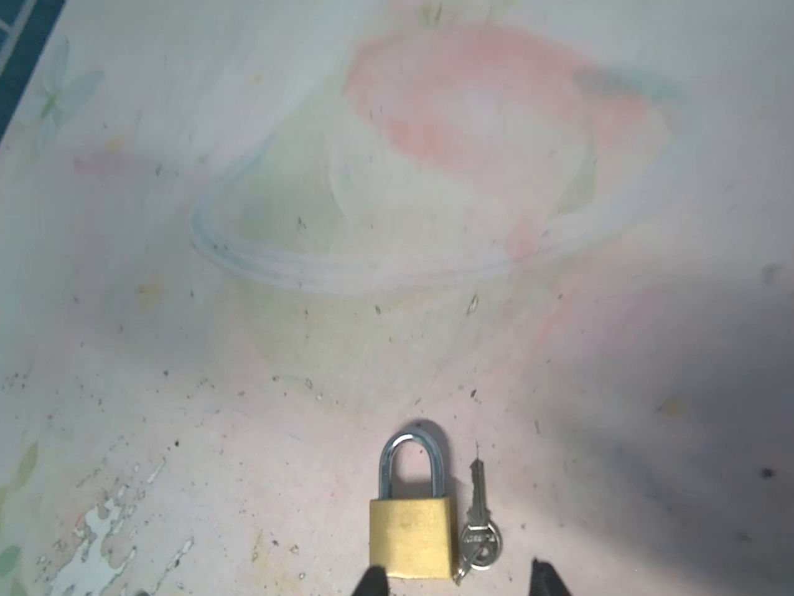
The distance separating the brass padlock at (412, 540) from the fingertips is 7.3 centimetres.
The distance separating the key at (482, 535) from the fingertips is 7.1 centimetres.
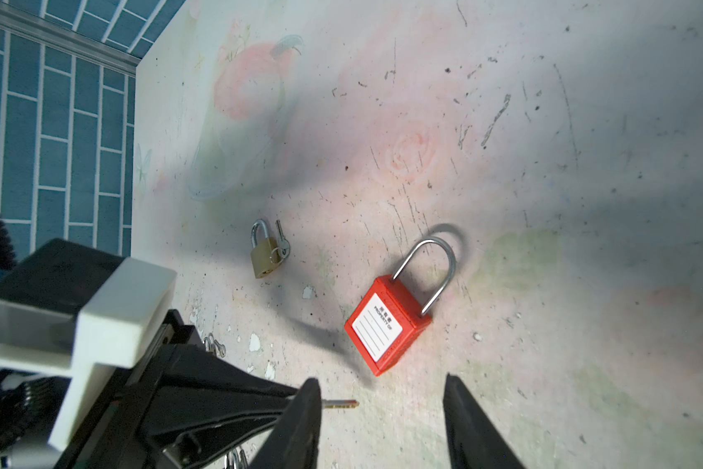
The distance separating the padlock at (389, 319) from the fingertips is 7.5 centimetres.
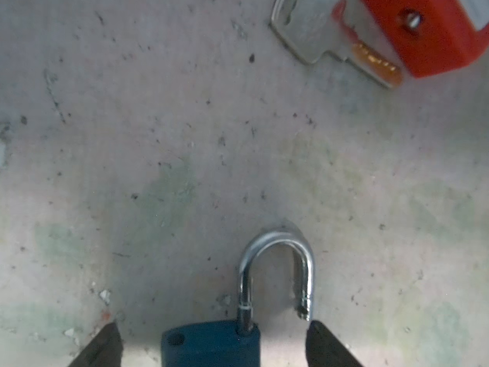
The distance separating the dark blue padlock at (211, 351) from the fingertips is 0.5 centimetres.
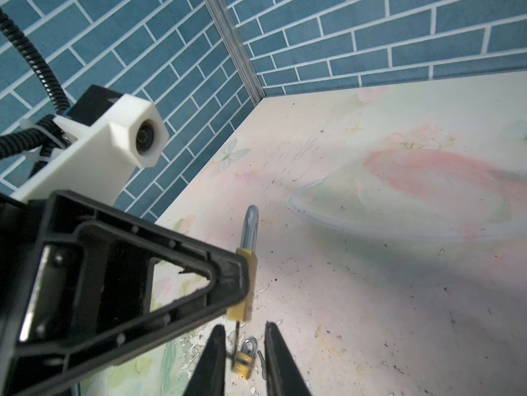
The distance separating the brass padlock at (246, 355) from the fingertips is 18.9 centimetres.
